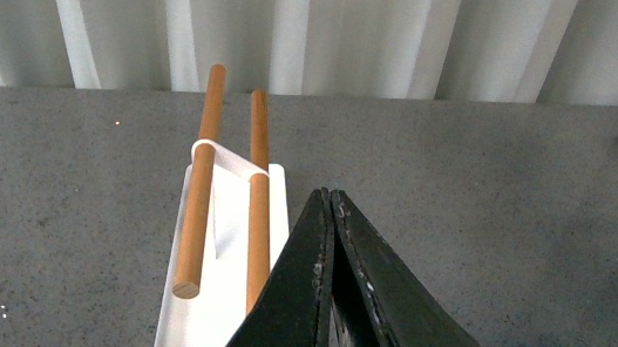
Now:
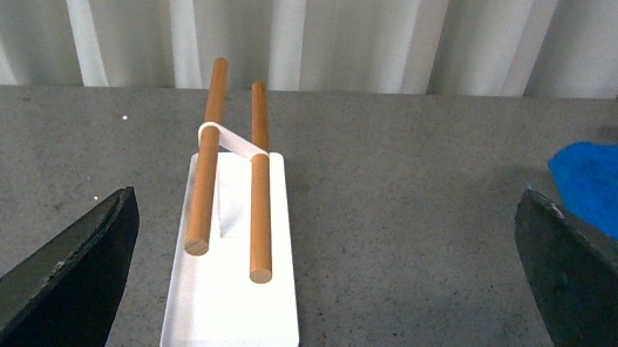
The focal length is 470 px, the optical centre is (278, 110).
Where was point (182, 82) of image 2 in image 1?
[178, 84]
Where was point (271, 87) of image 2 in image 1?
[272, 90]
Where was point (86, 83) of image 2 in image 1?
[77, 85]
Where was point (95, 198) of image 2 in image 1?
[83, 213]
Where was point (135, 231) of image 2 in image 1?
on the gripper
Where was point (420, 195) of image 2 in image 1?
[429, 211]
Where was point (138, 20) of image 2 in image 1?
[133, 19]
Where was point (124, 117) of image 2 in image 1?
[117, 123]
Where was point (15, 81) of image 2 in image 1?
[3, 82]
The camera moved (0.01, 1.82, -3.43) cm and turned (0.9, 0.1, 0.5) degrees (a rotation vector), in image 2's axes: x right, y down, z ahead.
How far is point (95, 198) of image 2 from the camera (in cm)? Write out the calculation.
In image 1: (83, 213)
Lens distortion: small
With the camera's turn undone = (83, 213) rotated by (-0.9, -0.1, -0.5) degrees = (82, 223)
Parallax in y = 223 - 198 = 25 px
Pixels from centre = 223 - 110 = 113 px
Depth = (focal length * move down - pixels from centre * move ahead) / parallax = (470 * 1.82 - 113 * (-3.43)) / 25 = (855.4 - (-387.59)) / 25 = 1242.99 / 25 = 49.7 cm
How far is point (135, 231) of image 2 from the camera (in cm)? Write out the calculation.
In image 1: it moves with the camera, so can't triangulate
Depth ~ 10.1 cm
